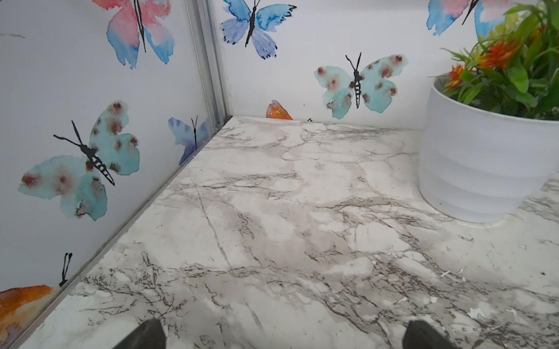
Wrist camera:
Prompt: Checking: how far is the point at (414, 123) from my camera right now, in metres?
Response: 0.465 m

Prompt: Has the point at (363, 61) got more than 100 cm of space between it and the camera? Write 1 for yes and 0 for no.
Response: 0

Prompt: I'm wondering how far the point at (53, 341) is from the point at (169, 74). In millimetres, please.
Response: 360 mm

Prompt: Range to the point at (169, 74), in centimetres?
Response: 42.4 cm

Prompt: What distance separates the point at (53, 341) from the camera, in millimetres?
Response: 193 mm

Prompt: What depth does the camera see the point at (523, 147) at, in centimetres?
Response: 19.6 cm

